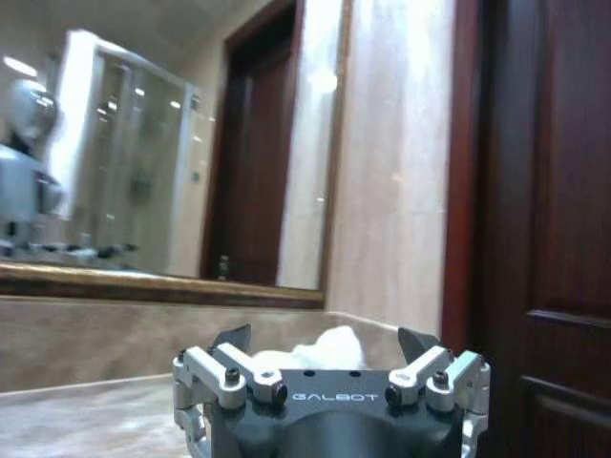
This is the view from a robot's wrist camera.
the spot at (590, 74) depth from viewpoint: 78.1cm
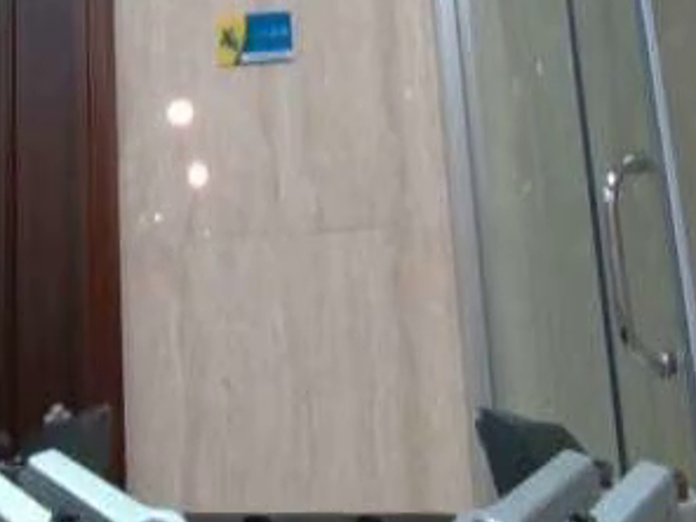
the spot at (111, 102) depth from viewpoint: 108.6cm
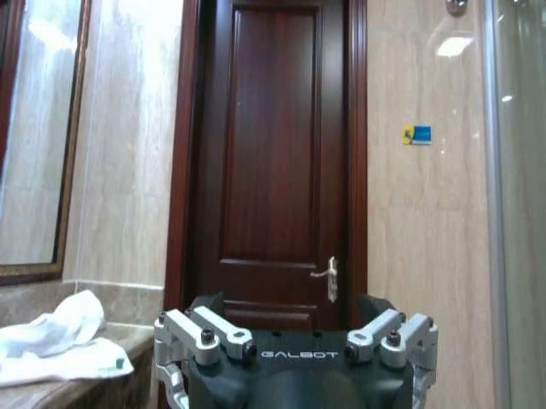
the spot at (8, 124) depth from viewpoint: 119.4cm
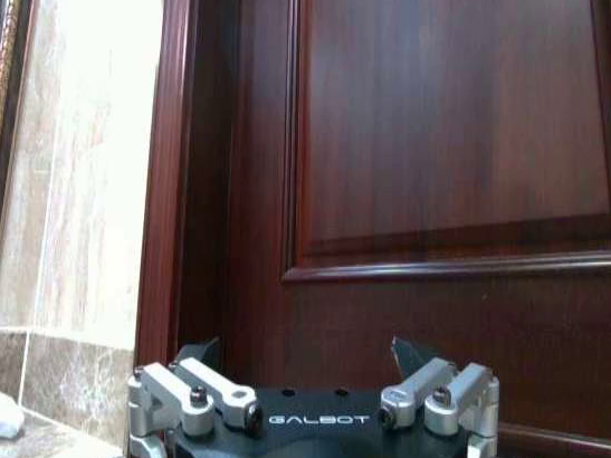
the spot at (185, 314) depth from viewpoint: 53.2cm
